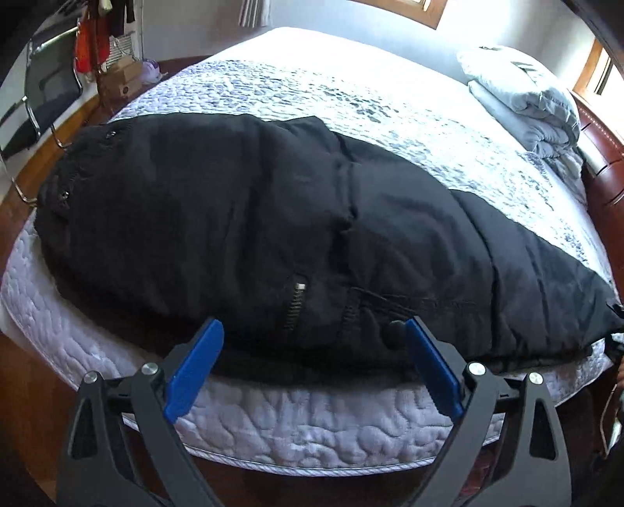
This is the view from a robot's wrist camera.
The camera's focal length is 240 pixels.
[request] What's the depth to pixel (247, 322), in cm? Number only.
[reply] 13.0
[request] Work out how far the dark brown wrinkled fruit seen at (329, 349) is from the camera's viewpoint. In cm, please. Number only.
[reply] Not found
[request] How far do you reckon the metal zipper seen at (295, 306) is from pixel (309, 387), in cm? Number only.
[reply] 6.6
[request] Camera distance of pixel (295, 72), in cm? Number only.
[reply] 47.9
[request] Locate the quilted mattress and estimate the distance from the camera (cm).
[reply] (273, 425), 13.1 cm
